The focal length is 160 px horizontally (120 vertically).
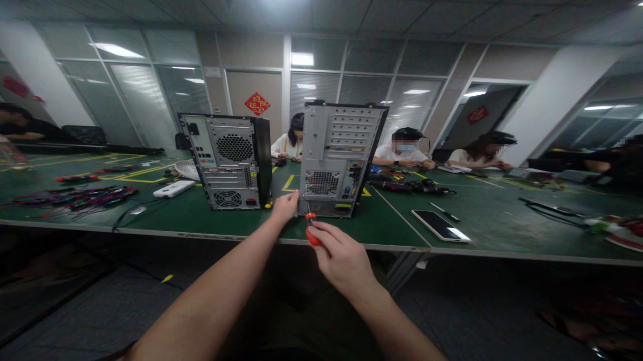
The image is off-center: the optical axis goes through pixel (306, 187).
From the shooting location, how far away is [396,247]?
0.405 m

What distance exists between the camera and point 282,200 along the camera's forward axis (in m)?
0.452

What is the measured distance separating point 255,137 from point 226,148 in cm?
8.5

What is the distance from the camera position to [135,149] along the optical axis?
121.9cm

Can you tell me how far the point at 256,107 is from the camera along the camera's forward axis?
9.727 feet

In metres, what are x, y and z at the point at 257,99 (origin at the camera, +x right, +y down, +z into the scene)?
(-0.866, -2.085, 2.834)

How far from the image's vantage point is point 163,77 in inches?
110.13

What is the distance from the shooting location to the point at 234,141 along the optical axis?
1.321ft

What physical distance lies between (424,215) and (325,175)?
417 millimetres

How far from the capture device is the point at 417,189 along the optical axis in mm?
743

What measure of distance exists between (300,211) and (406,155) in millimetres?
1431

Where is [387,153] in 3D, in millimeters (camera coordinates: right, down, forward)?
(750, -416, 1472)

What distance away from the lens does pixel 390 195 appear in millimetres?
697

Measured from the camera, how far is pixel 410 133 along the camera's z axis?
1260 mm

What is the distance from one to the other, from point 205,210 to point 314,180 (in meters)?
0.383

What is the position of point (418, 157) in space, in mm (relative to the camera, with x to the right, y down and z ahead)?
(996, -348, 1413)

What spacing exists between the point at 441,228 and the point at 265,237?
0.521 meters
